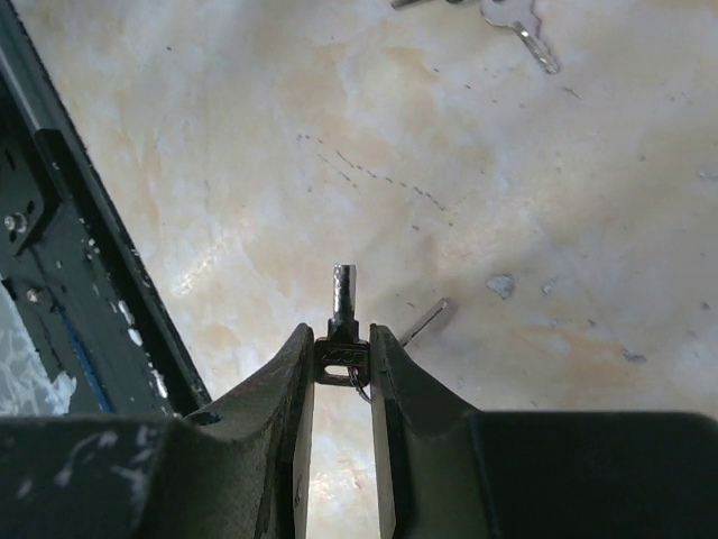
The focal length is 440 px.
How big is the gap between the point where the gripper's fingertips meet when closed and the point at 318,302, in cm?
4.0

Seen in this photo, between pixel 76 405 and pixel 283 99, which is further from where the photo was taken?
pixel 76 405

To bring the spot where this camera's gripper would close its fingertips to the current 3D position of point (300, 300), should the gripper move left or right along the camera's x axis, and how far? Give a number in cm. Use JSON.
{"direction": "left", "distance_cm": 2.2}

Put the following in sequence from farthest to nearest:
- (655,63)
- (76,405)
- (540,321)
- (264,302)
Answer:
(76,405), (264,302), (540,321), (655,63)

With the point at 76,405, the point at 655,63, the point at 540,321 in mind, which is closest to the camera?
the point at 655,63

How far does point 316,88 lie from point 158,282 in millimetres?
139

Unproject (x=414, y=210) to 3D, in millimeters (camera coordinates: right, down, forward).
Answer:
(20, -22, 157)

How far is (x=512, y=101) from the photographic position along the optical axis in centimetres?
13.5

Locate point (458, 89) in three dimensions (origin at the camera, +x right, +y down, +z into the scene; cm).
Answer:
(3.2, -6.0, 14.2)

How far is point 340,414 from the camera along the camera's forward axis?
190 millimetres

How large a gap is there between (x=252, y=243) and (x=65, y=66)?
168mm

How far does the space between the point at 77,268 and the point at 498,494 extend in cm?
30.3

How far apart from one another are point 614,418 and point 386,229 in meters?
0.133

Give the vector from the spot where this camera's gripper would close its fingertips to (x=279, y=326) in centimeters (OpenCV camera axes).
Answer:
(-3.2, 0.4, 5.0)

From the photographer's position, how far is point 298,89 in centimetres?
17.3

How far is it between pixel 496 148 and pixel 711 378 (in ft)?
0.295

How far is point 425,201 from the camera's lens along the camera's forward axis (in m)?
0.154

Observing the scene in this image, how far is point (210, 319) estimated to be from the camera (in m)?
0.223

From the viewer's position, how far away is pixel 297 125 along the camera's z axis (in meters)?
0.176

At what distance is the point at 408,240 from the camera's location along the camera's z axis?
160 mm

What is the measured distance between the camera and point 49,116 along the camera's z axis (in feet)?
0.892

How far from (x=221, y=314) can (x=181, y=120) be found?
9.6 centimetres

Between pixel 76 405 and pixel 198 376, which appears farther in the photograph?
pixel 76 405

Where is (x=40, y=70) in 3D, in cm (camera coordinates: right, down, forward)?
(-19.5, -12.4, 26.6)

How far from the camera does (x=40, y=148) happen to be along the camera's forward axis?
0.901ft

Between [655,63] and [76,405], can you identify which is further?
[76,405]

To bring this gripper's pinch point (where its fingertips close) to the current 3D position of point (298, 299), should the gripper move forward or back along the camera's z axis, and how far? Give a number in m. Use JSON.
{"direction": "forward", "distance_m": 0.042}
